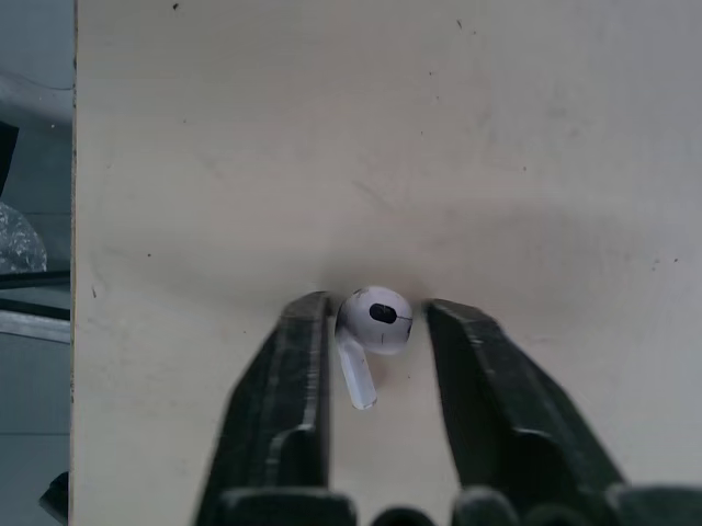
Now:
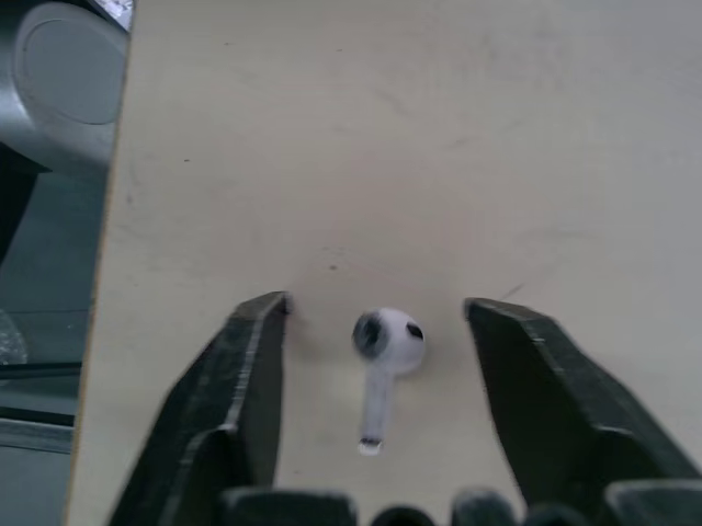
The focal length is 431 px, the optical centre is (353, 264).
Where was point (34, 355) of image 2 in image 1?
[51, 254]
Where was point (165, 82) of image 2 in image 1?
[117, 175]
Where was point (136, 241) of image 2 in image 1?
[104, 338]
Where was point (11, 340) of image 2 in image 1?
[30, 239]
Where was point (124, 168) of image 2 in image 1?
[84, 265]
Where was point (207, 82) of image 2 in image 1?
[163, 176]
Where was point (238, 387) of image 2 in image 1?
on the gripper
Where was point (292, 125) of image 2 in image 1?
[256, 226]
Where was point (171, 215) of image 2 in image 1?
[136, 314]
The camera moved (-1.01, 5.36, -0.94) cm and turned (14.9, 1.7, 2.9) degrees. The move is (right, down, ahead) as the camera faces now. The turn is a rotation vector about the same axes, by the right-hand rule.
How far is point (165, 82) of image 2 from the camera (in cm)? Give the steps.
Match in image 1: (117, 175)
Lens distortion: small
With the camera's turn undone = (117, 175) rotated by (-14.9, -1.7, -2.9) degrees = (103, 300)
Disparity in y = 300 - 82 = 218 px
Pixels from centre = 300 - 264 = 36 px
Depth = (focal length * move down - pixels from centre * move ahead) / disparity = (431 * 5.36 - 36 * (-0.94)) / 218 = (2310.16 - (-33.84)) / 218 = 2344 / 218 = 10.8 cm
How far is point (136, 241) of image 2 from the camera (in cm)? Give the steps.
Match in image 1: (104, 338)
Lens distortion: small
With the camera's turn undone = (104, 338) rotated by (-14.9, -1.7, -2.9) degrees = (71, 479)
Disparity in y = 479 - 241 = 238 px
Pixels from centre = 479 - 264 = 215 px
Depth = (focal length * move down - pixels from centre * move ahead) / disparity = (431 * 5.36 - 215 * (-0.94)) / 238 = (2310.16 - (-202.1)) / 238 = 2512.26 / 238 = 10.6 cm
